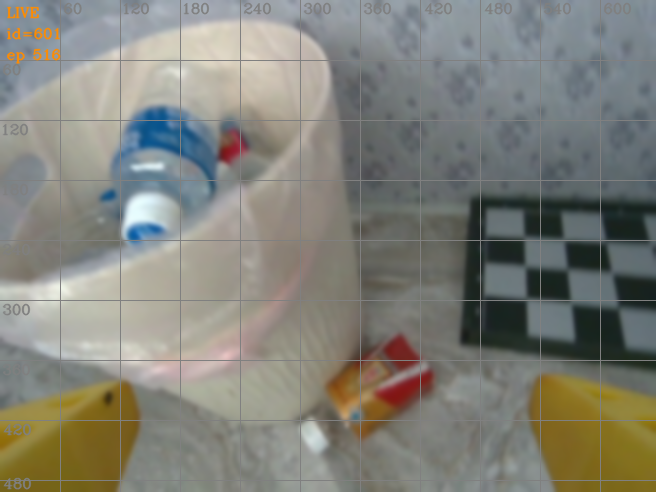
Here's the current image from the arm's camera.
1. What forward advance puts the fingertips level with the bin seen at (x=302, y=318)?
Approximately 16.0 centimetres.
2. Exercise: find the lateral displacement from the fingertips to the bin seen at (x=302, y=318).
It comes to 1.9 centimetres to the left.
